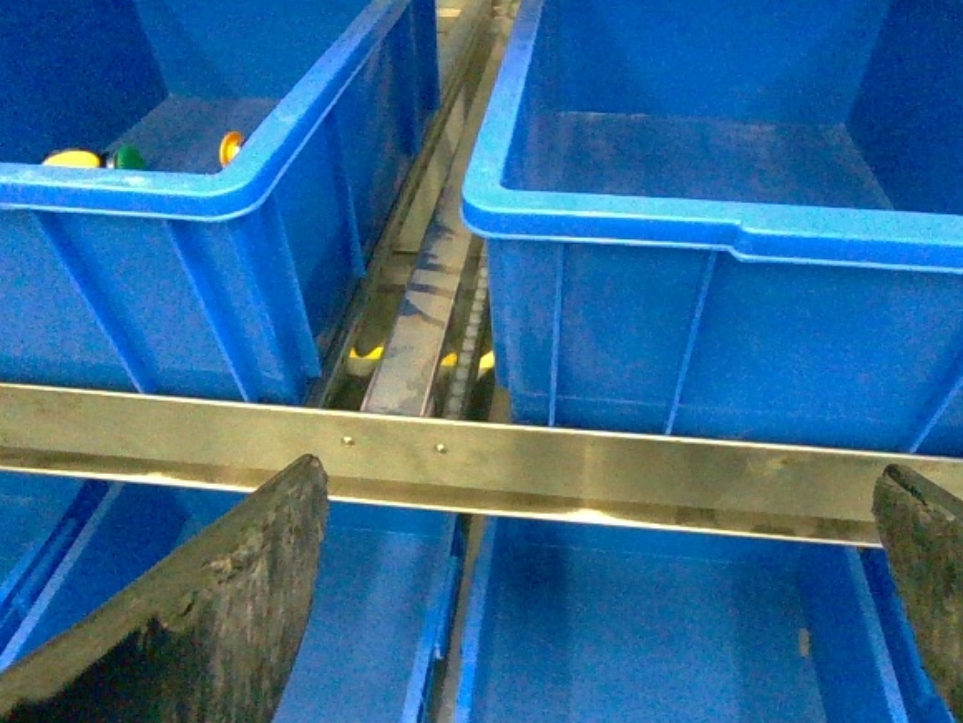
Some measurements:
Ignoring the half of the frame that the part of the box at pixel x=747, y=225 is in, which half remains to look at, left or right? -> Left.
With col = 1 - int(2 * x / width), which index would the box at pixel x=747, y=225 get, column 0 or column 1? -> Column 0.
